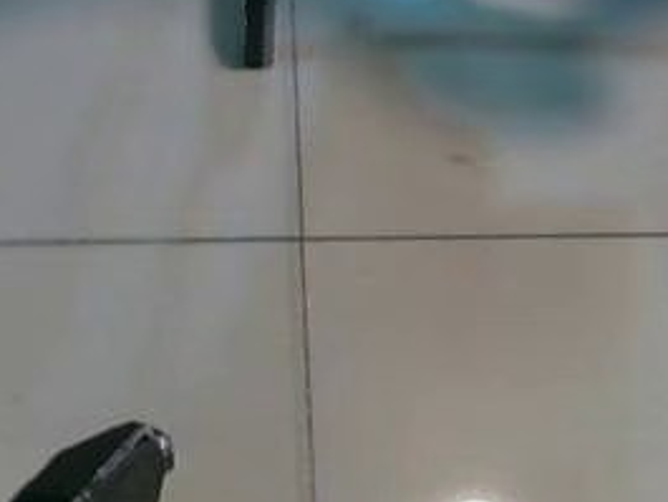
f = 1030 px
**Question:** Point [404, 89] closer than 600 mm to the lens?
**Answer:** no

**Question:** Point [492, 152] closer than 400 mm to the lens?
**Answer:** no

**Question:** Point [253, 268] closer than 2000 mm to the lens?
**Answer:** yes

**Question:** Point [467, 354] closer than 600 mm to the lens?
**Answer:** no

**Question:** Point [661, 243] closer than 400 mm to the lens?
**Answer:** no

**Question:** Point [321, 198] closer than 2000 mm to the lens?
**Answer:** yes

